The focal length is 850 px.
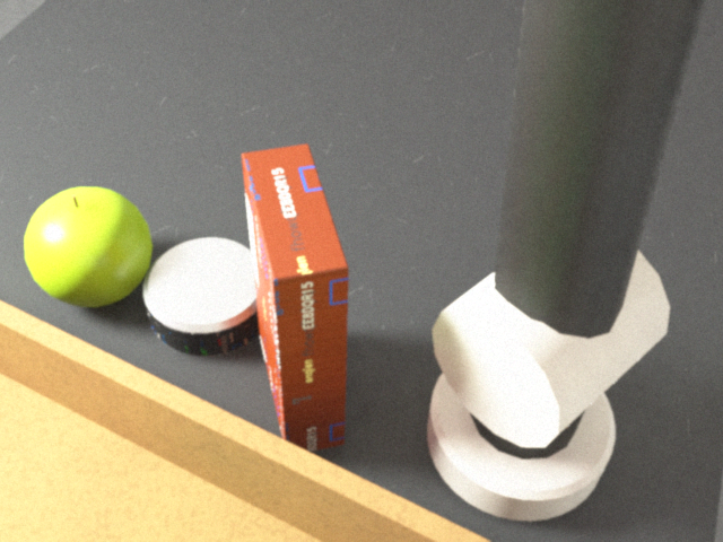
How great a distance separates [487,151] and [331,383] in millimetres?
321

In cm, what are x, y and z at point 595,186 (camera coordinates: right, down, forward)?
(9.5, -3.4, 34.5)

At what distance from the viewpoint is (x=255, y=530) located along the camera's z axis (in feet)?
1.63

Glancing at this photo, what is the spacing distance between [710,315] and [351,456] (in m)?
0.28

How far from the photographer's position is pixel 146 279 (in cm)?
58.2

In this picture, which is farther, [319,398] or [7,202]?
[7,202]

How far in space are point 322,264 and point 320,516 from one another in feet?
0.49

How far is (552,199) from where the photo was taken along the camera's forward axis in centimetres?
35.6

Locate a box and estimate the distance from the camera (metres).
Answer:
(298, 294), 0.416 metres

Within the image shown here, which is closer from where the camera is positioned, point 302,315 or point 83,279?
point 302,315

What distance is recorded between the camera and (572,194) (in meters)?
0.35

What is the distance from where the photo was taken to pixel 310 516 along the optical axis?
0.48 meters

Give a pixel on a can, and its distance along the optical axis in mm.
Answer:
(203,297), 570 mm

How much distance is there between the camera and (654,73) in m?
0.31

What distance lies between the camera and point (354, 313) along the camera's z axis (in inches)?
23.99

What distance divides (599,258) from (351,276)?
0.922 feet

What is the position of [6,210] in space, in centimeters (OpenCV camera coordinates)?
(-27.8, -4.7, 66.7)

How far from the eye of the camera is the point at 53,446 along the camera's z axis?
1.738 ft

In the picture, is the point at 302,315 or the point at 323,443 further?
the point at 323,443
